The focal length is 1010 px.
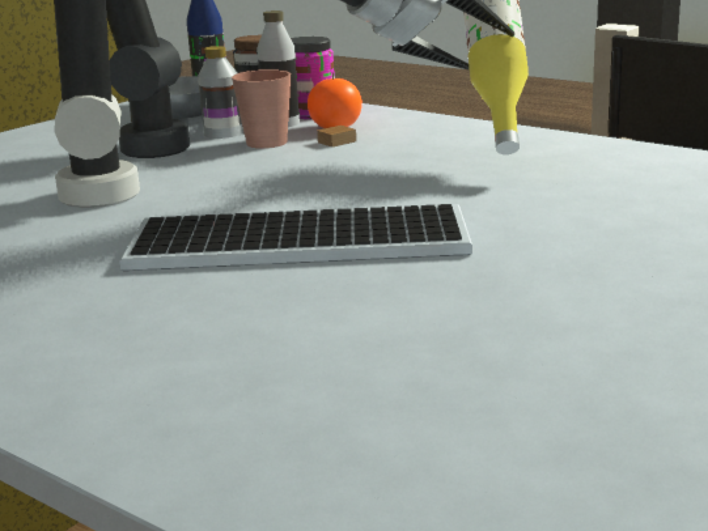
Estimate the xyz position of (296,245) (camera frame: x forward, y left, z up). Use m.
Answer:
(1.045, 0.059, 0.021)

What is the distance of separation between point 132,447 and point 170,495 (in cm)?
7.1

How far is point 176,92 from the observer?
1739 mm

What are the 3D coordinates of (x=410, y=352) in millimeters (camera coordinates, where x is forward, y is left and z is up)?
(836, -47, -72)

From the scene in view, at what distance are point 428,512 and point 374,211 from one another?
21.39 inches

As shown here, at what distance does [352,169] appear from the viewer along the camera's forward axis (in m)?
1.35

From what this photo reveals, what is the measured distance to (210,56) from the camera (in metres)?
1.50

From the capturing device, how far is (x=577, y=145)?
4.622 ft

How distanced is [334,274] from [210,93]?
598mm

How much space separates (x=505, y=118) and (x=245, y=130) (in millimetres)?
407

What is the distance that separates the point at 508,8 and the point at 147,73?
49.8 cm

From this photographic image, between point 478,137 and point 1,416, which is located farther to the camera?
point 478,137

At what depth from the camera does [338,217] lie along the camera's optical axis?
1.11m

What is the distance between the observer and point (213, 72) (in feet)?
4.92

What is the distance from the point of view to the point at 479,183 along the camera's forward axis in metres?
1.26

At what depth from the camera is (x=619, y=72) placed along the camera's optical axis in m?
2.65

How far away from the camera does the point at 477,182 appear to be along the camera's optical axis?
126.8 centimetres

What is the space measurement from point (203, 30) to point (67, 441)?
111.4cm

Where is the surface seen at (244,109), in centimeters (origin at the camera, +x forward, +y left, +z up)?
(144.8, 15.6, 22.3)
